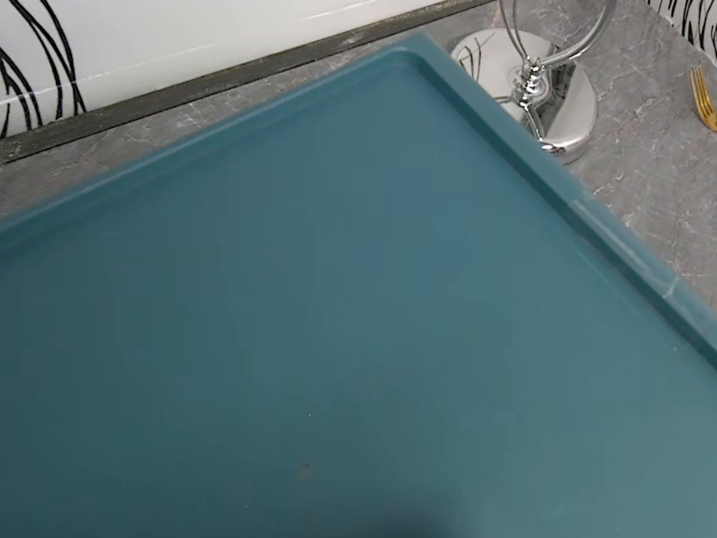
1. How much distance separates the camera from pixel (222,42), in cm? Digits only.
47.6
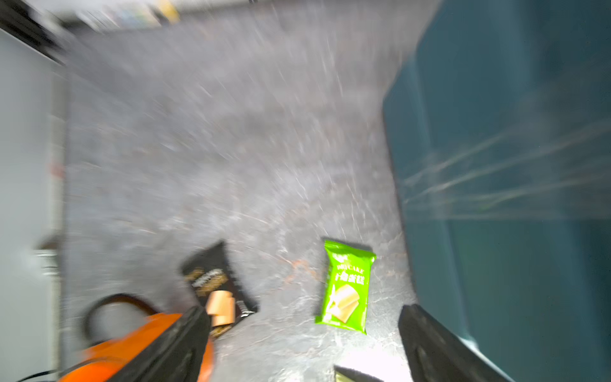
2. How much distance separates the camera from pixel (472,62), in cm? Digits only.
10.8
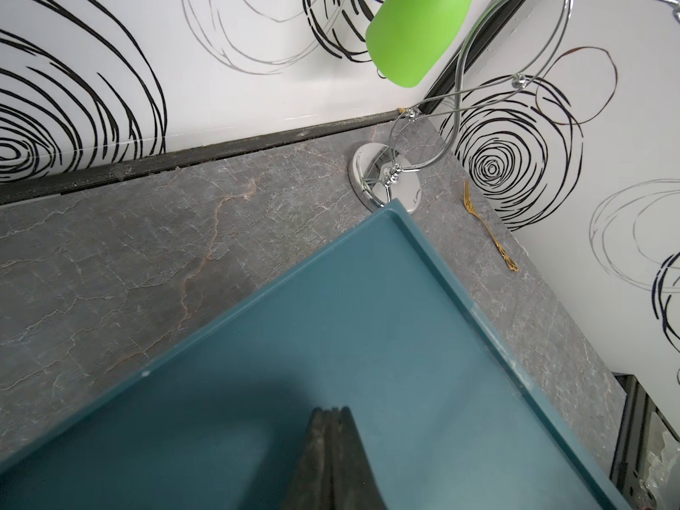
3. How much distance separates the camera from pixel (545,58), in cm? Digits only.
56.5
